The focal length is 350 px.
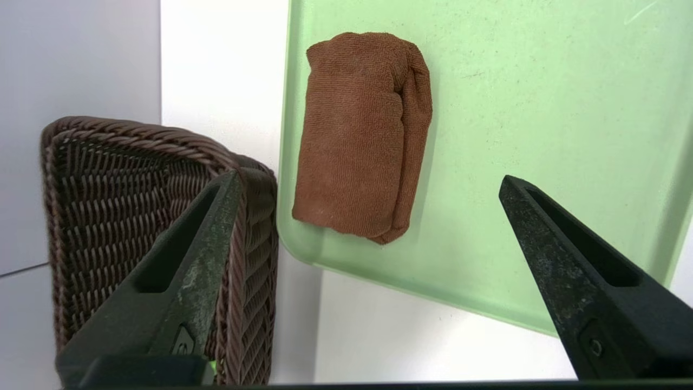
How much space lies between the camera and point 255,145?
0.33m

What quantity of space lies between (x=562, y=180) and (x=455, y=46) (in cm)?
11.2

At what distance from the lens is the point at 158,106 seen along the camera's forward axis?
378 millimetres

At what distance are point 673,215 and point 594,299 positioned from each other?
177 mm

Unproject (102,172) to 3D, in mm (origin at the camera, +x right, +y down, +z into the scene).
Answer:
(-215, -22, 305)

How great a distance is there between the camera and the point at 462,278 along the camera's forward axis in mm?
254

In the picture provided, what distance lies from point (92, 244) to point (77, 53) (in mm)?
167

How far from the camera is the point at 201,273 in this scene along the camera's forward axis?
0.09 m

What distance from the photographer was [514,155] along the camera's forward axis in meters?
0.23

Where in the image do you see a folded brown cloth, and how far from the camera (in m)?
(359, 135), 0.214 m

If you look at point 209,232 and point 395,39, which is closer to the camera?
point 209,232

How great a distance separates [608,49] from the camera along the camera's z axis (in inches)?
7.79

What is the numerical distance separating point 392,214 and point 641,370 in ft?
0.57

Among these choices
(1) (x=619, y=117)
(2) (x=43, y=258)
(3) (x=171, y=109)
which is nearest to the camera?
(1) (x=619, y=117)

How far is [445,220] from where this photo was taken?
0.830 ft

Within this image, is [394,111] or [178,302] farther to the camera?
[394,111]

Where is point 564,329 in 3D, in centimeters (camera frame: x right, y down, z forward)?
(5.6, 3.4, 8.9)

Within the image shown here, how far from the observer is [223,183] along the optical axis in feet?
0.36
